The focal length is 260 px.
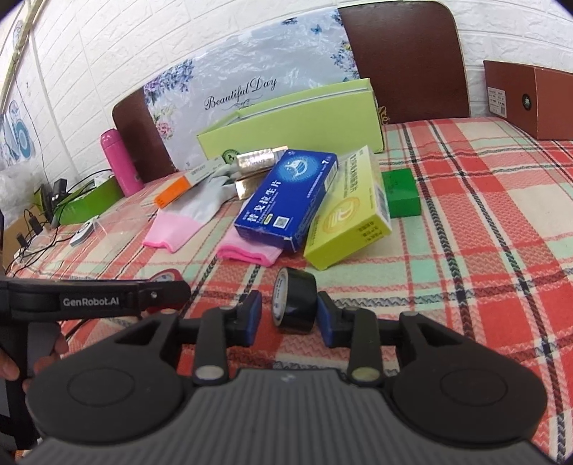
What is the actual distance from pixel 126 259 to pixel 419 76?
1.856ft

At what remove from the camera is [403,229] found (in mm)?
210

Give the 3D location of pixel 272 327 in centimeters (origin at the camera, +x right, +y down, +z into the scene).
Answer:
(-1.0, 6.3, 16.7)

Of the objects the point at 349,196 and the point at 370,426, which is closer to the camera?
the point at 370,426

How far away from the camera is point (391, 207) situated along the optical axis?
0.725 feet

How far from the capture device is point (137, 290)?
132 mm

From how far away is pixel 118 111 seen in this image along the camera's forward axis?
0.583 m

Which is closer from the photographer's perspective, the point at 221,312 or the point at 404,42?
the point at 221,312

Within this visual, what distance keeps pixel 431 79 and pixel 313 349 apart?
0.483 metres

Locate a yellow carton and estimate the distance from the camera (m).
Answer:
(349, 215), 0.184 m

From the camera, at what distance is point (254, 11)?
1.294 feet

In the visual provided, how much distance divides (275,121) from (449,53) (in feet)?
1.159

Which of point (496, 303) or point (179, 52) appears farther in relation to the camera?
point (179, 52)

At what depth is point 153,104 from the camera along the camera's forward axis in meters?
0.538

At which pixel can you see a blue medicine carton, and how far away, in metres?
(286, 199), 0.226 metres

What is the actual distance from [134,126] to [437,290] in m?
0.751

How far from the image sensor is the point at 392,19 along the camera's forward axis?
0.330m

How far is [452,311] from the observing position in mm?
132

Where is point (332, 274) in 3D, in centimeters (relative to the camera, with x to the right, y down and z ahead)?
(3.4, 3.2, 19.4)
